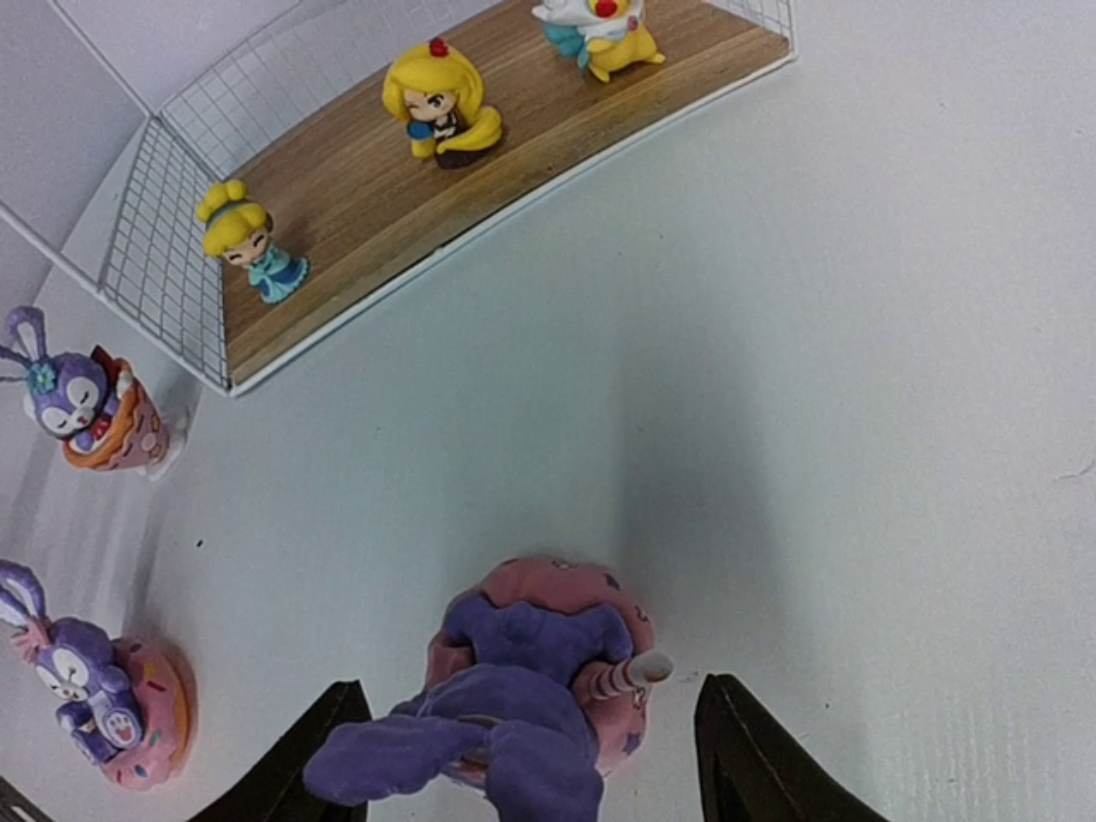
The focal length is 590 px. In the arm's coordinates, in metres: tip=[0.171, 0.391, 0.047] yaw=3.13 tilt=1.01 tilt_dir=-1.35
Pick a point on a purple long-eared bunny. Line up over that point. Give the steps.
Purple long-eared bunny: at (71, 651)
Where the gripper would land: (531, 712)
Error right in the image ≈ -0.175 m
Error up in the image ≈ 0.001 m
Image right, in the arm's axes = (cos(yaw), sin(yaw)) = (cos(3.13), sin(3.13)) = (-1.000, 0.012)
Image up, in the arm's axes = (-sin(yaw), cos(yaw)) = (-0.012, -1.000)
Move = error right · image right + error up · image up = -0.175 · (-1.000, 0.012) + 0.001 · (-0.012, -1.000) = (0.175, -0.003) m
Target = tip + move = (0.171, 0.391) + (0.175, -0.003) = (0.346, 0.388) m
Length of the move = √(0.175² + (-0.003)²) = 0.175 m
Lined up to begin with (within 0.02 m)? 0.175 ≥ 0.02, so no
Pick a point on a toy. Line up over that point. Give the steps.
Toy: at (432, 93)
Where the gripper would land: (531, 712)
Error right in the image ≈ -0.037 m
Error up in the image ≈ 0.205 m
Image right, in the arm's axes = (cos(yaw), sin(yaw)) = (cos(3.13), sin(3.13)) = (-1.000, 0.012)
Image up, in the arm's axes = (-sin(yaw), cos(yaw)) = (-0.012, -1.000)
Move = error right · image right + error up · image up = -0.037 · (-1.000, 0.012) + 0.205 · (-0.012, -1.000) = (0.035, -0.205) m
Target = tip + move = (0.171, 0.391) + (0.035, -0.205) = (0.206, 0.186) m
Length of the move = √(0.035² + (-0.205)²) = 0.208 m
Lined up to begin with (within 0.02 m)? 0.208 ≥ 0.02, so no
